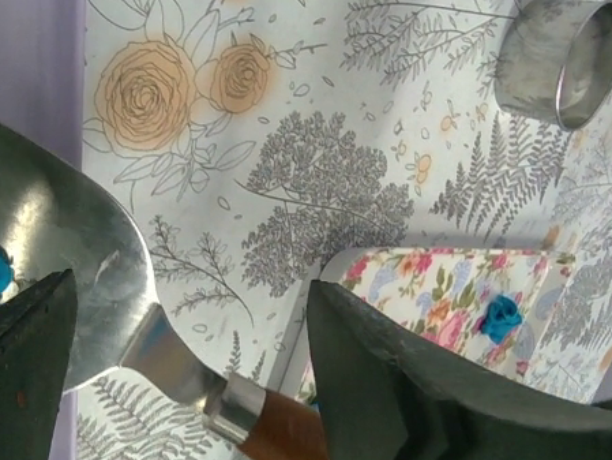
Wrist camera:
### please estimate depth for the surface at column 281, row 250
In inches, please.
I'd estimate 10.9 inches.

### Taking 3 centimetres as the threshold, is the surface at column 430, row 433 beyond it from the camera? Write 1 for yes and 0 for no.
1

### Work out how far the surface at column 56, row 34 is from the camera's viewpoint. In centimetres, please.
It's roughly 15.9 centimetres from the lens.

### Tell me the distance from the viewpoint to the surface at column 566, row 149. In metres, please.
I'd say 0.450 metres.

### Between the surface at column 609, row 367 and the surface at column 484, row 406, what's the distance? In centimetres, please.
Around 82.2 centimetres, point to point.

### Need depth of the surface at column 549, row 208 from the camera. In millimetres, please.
471 millimetres or so.

